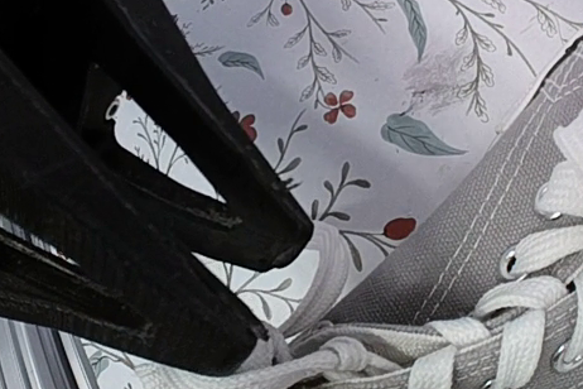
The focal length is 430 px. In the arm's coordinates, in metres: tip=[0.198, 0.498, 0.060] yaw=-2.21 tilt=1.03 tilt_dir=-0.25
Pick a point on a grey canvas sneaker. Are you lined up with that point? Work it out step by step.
Grey canvas sneaker: pixel (490, 335)
Where the gripper would land if it went straight down: (240, 363)
Error right in the image ≈ 0.057 m
Error up in the image ≈ 0.001 m
Image right, in the arm's axes = (cos(yaw), sin(yaw)) = (cos(-2.21), sin(-2.21)) = (-0.597, -0.803)
Image up, in the arm's axes = (-sin(yaw), cos(yaw)) = (0.803, -0.597)
Move = error right · image right + error up · image up = 0.057 · (-0.597, -0.803) + 0.001 · (0.803, -0.597) = (-0.033, -0.046) m
Target = tip + move = (0.198, 0.498) + (-0.033, -0.046) = (0.165, 0.452) m
Length of the move = √((-0.033)² + (-0.046)²) = 0.057 m
Lined up (within 0.02 m)? 0.057 ≥ 0.02, so no
